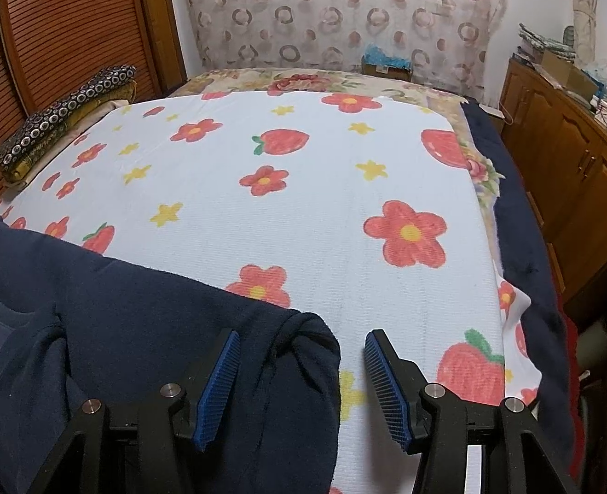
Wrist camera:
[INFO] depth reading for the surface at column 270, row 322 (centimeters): 12.2
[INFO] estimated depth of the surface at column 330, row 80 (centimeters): 110.0
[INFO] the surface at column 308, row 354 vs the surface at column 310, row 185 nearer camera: surface at column 308, row 354
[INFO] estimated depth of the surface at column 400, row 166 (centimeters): 21.5
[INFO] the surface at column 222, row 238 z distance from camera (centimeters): 17.1
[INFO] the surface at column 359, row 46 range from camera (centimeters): 153.6
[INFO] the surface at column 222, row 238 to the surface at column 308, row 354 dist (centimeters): 9.1
